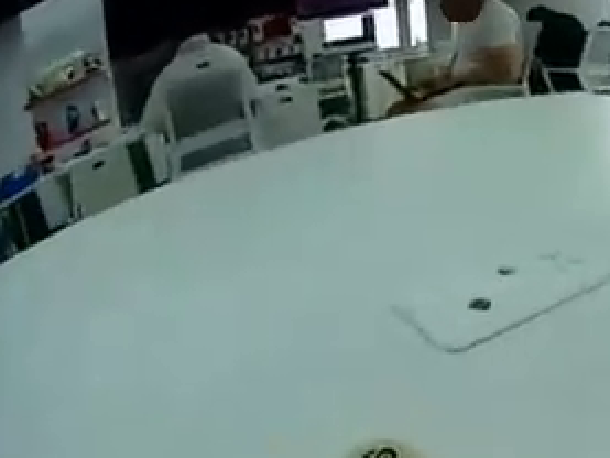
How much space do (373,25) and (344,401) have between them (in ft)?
10.003

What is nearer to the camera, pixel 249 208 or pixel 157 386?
pixel 157 386

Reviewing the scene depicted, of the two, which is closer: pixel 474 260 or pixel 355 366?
pixel 355 366

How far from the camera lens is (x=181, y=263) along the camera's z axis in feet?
1.224

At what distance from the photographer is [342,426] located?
0.538 feet

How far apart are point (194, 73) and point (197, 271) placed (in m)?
2.170

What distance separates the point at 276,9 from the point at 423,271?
19.054 ft

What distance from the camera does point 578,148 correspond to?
443 mm

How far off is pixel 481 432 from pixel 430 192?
0.268 m

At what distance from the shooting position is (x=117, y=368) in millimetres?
251

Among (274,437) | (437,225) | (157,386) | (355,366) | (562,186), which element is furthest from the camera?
(562,186)

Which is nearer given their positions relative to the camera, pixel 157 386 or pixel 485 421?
pixel 485 421

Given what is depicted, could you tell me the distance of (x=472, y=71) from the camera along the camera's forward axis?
2008 millimetres

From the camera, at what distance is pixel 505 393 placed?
15.4 centimetres

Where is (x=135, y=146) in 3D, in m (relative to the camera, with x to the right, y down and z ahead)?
(-1.128, -0.551, 2.848)

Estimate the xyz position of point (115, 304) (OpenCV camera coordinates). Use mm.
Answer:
(-151, 49, 337)

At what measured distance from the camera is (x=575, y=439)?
12.3cm

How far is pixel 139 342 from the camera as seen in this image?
27.1 centimetres

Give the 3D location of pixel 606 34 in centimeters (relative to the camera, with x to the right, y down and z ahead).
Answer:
(202.9, -157.6, 271.1)

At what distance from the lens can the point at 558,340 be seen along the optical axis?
17.2 centimetres

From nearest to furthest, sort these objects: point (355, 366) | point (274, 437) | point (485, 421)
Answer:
1. point (485, 421)
2. point (274, 437)
3. point (355, 366)

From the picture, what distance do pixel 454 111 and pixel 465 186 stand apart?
43.8 cm

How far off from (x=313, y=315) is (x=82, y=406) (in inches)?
5.64
